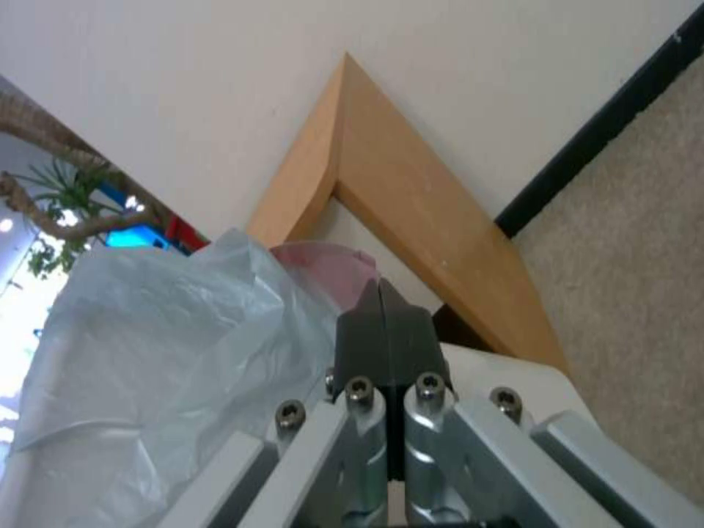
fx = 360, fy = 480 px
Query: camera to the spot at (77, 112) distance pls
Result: That's 65.4 cm.
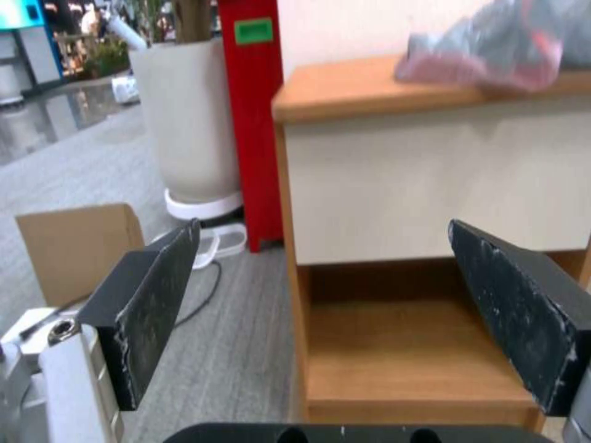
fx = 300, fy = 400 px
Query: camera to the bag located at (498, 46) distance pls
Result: That's 29.0 cm.
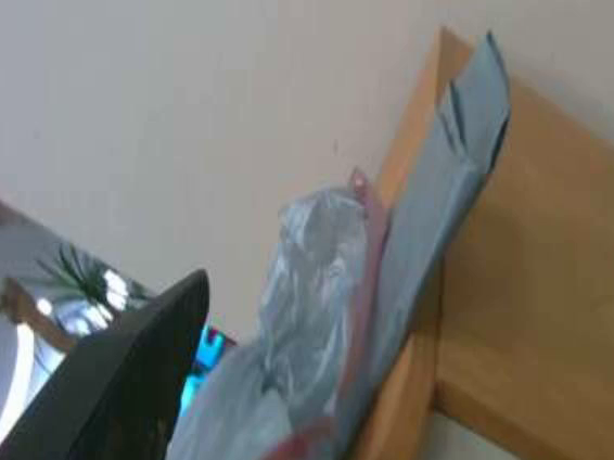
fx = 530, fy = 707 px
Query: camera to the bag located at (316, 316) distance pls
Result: That's 28.3 cm.
